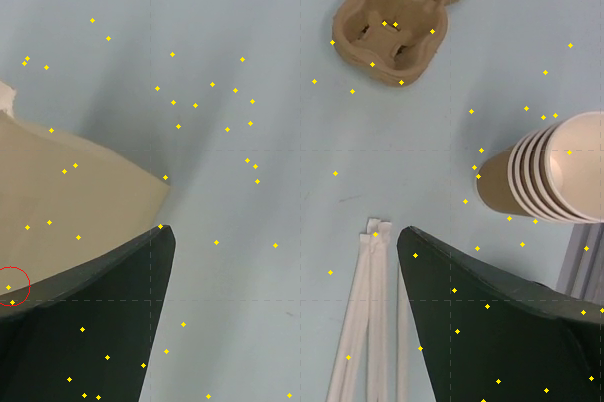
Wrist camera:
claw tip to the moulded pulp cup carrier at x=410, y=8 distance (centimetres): 35.8
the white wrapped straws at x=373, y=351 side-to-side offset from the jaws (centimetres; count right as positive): 9.1
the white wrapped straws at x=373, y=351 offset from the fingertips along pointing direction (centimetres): 4.5
